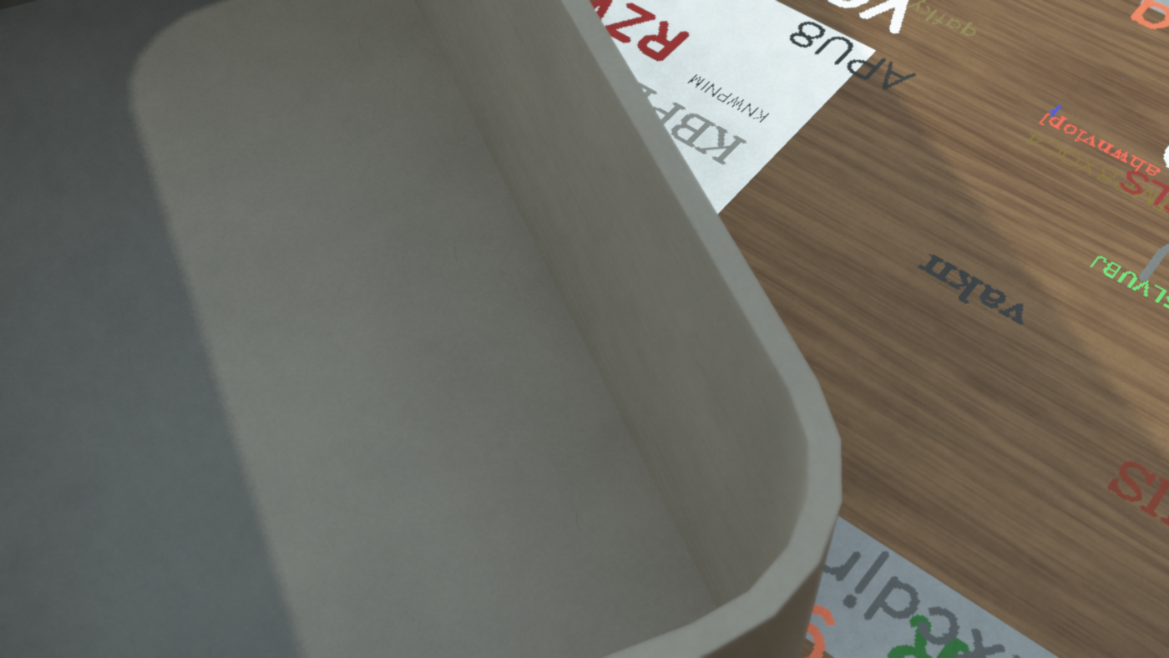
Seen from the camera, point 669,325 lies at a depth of 24.8 centimeters.
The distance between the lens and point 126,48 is 36.7 centimeters.
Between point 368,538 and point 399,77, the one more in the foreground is point 368,538.
